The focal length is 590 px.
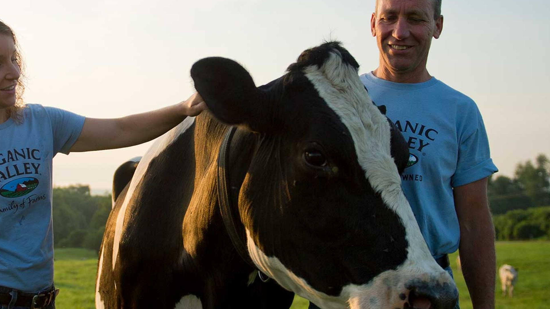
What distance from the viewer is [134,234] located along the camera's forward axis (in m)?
3.04

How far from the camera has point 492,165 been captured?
3064 mm

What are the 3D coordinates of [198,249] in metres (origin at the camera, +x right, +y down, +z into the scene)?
(-0.36, 0.45, 2.76)

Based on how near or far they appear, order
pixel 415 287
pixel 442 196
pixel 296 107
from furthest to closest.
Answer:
pixel 442 196 > pixel 296 107 > pixel 415 287

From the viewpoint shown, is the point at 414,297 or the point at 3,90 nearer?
the point at 414,297

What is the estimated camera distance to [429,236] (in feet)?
9.48

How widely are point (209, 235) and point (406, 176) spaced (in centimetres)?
98

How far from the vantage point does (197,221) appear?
274cm

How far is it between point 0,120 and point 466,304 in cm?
1678

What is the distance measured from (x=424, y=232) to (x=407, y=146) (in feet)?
1.78

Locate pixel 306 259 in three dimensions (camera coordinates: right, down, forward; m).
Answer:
(0.11, 0.39, 2.21)

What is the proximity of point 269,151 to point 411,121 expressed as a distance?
91 cm

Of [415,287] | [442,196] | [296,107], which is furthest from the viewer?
[442,196]

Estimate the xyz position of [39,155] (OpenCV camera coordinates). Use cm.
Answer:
(-112, 0, 270)

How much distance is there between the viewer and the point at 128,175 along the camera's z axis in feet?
16.0

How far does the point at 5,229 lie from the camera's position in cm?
252

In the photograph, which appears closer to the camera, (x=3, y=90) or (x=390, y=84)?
(x=3, y=90)

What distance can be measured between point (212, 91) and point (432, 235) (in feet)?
4.21

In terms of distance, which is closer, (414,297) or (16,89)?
(414,297)

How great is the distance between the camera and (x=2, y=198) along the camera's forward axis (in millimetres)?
2477

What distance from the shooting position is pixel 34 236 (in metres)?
2.62

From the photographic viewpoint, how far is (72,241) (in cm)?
2461

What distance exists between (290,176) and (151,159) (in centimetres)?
139
